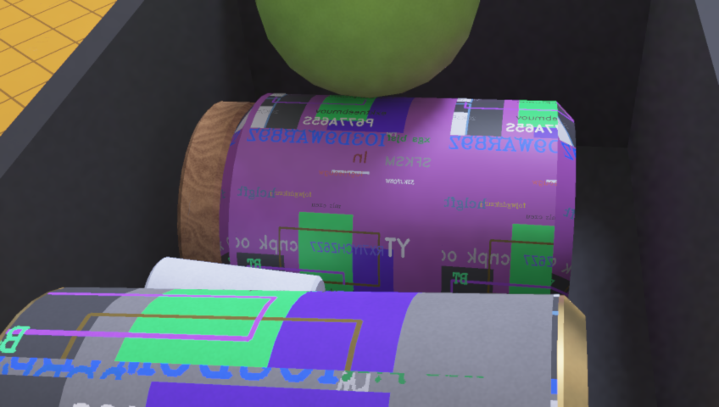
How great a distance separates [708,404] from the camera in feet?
0.681

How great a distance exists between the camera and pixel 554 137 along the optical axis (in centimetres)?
25.5

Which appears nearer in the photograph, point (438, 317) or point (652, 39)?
point (438, 317)

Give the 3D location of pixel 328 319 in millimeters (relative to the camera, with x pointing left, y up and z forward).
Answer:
(6, -23, 159)

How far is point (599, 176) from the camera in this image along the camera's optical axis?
37.2 centimetres

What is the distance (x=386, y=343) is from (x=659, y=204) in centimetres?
17.8

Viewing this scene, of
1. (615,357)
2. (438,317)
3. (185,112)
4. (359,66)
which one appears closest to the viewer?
(438,317)

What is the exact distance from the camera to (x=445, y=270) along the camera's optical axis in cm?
25.4

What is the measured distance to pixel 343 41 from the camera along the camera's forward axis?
249 mm

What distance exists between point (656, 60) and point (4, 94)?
361 mm

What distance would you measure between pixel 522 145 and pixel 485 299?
104mm

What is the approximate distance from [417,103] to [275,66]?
13.3 centimetres

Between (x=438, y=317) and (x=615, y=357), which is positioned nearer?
(x=438, y=317)

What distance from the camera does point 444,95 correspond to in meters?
0.386

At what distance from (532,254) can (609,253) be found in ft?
0.330

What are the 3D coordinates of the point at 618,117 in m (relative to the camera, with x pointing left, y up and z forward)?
(-0.119, 0.040, 0.377)

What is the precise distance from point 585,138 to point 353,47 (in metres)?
0.177

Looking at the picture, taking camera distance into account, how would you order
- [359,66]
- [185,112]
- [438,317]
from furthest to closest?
[185,112] → [359,66] → [438,317]

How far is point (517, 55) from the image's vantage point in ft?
1.200

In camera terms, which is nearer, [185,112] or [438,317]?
[438,317]

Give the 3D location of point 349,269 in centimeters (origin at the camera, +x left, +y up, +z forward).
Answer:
(0.3, -2.1, 26.0)

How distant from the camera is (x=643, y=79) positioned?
347mm

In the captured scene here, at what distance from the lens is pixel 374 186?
257 mm
